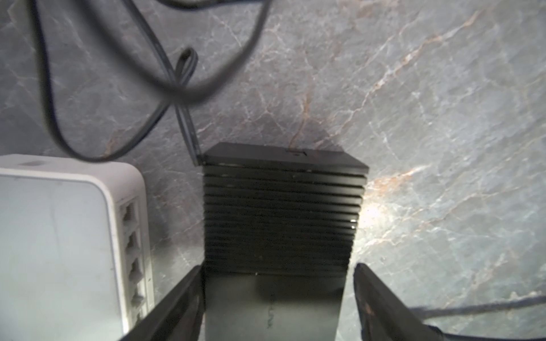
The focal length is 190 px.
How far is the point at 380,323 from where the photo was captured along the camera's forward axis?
0.072m

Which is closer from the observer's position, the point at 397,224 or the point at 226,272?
the point at 226,272

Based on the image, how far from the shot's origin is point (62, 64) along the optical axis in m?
0.089

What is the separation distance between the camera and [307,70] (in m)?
0.093

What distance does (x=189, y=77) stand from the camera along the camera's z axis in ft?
0.301

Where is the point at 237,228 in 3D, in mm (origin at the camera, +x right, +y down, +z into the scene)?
(-16, 23, 79)

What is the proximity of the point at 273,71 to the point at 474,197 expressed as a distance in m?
0.131

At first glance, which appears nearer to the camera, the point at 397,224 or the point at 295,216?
the point at 295,216

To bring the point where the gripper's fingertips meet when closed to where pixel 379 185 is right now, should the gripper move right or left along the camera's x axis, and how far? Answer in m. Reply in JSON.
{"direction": "right", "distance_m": 0.058}

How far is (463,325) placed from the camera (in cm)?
13.2

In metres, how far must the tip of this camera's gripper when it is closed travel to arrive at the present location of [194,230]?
0.051

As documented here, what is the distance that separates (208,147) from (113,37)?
6.1 centimetres

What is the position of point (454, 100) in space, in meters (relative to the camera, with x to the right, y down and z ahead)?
(0.091, -0.032, 0.098)

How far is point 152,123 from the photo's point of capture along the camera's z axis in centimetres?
9.6

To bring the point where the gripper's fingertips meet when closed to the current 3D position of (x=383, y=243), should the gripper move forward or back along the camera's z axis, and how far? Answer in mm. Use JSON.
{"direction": "forward", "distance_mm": 22}

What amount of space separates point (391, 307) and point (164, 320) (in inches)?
3.01

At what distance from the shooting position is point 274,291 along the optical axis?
86 millimetres

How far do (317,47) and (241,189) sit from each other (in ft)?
0.233

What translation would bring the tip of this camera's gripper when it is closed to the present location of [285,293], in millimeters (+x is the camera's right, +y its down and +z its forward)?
(5, 2, -8)

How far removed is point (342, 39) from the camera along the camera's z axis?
9.0cm

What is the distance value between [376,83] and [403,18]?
28 mm

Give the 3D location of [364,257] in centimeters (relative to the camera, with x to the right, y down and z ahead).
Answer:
(5.4, 5.1, 11.7)

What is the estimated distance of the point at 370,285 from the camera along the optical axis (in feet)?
0.256

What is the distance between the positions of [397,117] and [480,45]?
48 millimetres
